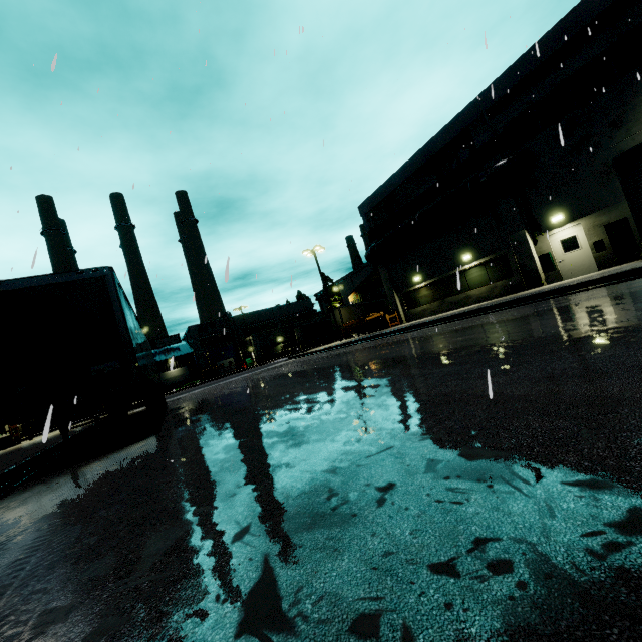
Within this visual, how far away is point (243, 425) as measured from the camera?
5.19 m

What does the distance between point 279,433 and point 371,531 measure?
256cm

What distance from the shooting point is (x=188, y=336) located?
203 ft

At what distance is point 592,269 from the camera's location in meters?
15.3

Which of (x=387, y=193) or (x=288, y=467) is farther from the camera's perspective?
(x=387, y=193)

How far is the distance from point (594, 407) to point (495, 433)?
65 centimetres

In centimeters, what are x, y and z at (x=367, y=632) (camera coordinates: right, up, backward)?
(15, -101, -104)

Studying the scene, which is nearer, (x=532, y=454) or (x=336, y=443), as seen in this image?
(x=532, y=454)

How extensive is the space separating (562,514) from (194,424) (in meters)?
7.05

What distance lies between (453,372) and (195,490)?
11.1ft

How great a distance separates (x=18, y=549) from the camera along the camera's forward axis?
2754mm

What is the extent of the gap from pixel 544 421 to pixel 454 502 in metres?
1.01

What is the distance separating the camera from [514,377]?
3295 mm

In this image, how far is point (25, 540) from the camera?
293 centimetres

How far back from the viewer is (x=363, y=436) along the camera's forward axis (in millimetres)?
2908

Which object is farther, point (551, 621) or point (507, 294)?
point (507, 294)

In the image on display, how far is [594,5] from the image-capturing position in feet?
42.5

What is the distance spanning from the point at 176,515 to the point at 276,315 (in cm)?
6260

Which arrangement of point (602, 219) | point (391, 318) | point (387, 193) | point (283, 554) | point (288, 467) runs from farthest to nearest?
point (391, 318) > point (387, 193) > point (602, 219) > point (288, 467) > point (283, 554)

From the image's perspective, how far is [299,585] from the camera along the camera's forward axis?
1335 mm

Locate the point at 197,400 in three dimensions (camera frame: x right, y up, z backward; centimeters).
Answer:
(-560, -360, -1451)

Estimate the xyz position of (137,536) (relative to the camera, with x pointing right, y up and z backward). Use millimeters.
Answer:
(-1303, -1532, -2285)

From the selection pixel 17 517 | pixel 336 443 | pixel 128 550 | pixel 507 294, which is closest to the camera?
pixel 128 550
